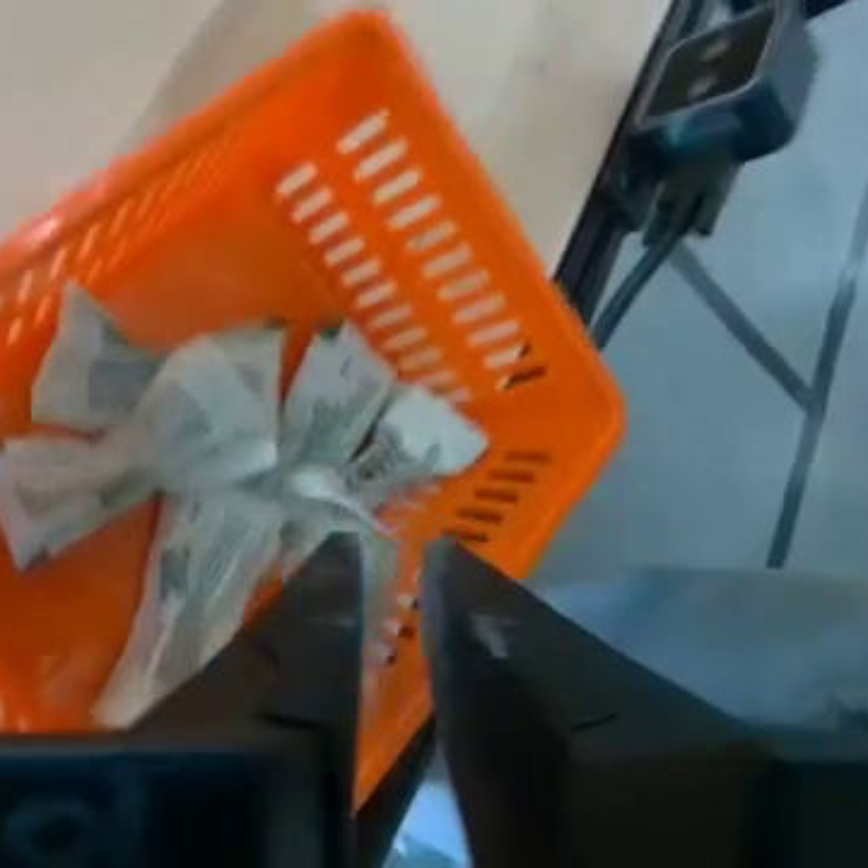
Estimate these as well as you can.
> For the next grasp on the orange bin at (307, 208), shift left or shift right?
left
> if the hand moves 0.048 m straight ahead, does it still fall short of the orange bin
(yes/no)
yes
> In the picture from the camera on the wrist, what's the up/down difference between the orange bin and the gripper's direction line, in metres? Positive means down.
-0.043
